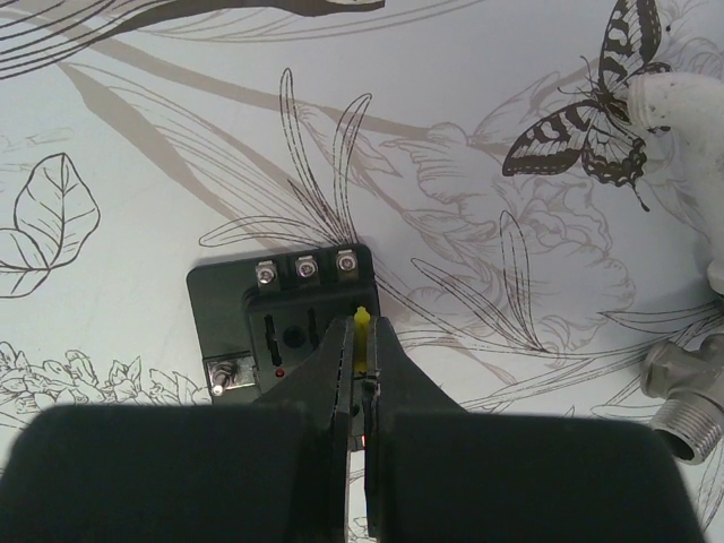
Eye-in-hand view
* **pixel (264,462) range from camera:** 1.3 inches.
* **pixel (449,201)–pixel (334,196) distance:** 1.8 inches.
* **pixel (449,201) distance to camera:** 7.0 inches.
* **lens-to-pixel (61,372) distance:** 6.8 inches.
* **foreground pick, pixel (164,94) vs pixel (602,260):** Pixel (164,94).
